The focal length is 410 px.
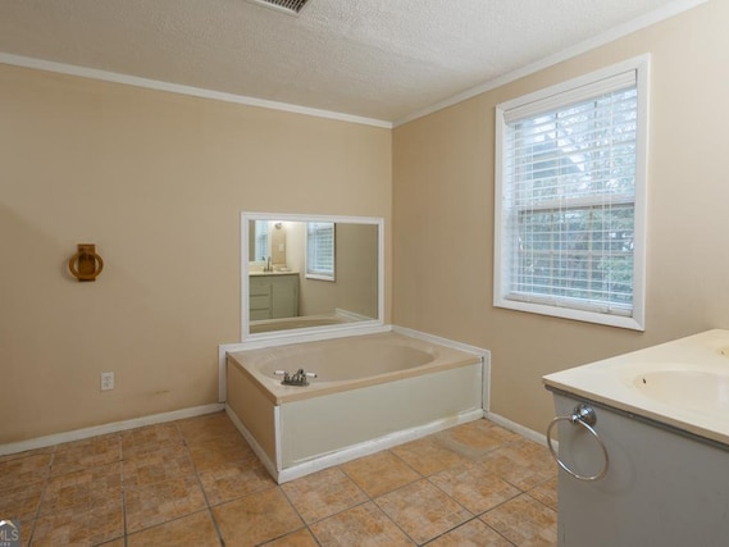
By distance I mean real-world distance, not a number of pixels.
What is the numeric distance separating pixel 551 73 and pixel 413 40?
0.84 metres

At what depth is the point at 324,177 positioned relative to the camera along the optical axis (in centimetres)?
330

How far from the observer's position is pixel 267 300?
3132 millimetres

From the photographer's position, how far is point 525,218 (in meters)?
2.58

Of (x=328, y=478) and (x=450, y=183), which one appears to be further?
(x=450, y=183)

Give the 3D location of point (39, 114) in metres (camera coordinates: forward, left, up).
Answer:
(2.29, 1.89, 0.92)

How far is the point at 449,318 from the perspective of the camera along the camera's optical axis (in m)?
3.09

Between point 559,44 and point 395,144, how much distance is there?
158 centimetres

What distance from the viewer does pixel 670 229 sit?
1.92 m

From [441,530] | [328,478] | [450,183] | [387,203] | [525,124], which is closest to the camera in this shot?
[441,530]

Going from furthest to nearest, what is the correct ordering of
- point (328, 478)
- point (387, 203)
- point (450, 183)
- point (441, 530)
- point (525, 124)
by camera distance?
point (387, 203) → point (450, 183) → point (525, 124) → point (328, 478) → point (441, 530)

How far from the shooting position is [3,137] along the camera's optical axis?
221 centimetres

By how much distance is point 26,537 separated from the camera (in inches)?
63.6

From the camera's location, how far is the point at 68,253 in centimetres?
241

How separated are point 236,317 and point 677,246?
103 inches

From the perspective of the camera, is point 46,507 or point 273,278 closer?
point 46,507

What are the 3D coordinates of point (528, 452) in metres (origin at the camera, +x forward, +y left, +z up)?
(2.39, -0.94, -1.03)

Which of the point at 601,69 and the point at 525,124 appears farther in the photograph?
the point at 525,124

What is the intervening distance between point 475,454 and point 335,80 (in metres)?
2.45

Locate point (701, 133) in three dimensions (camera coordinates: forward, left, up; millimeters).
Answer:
(1815, -1445, 600)

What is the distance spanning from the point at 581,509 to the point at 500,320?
1639 mm

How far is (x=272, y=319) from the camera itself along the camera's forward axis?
124 inches

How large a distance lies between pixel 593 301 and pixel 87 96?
3.16m
